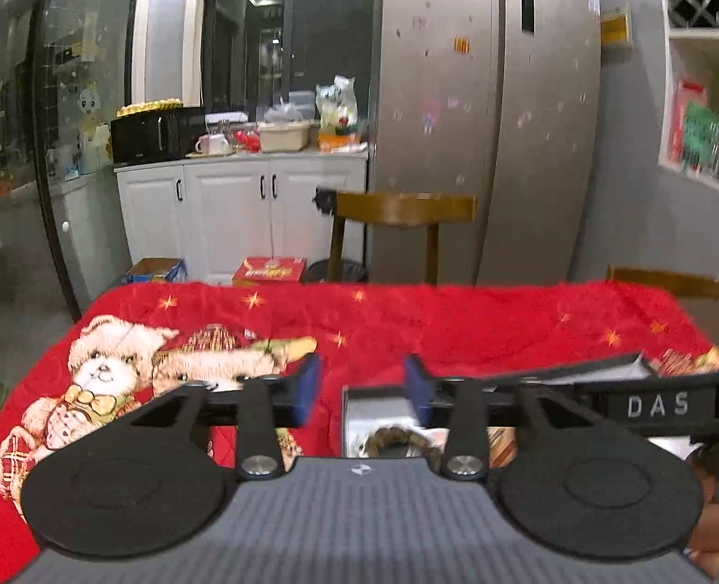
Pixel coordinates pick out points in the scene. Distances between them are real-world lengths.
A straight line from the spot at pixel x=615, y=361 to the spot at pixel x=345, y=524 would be 0.361 m long.
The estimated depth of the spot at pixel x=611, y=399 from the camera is 0.095 m.
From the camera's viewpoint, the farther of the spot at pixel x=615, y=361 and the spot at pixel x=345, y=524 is the spot at pixel x=615, y=361.
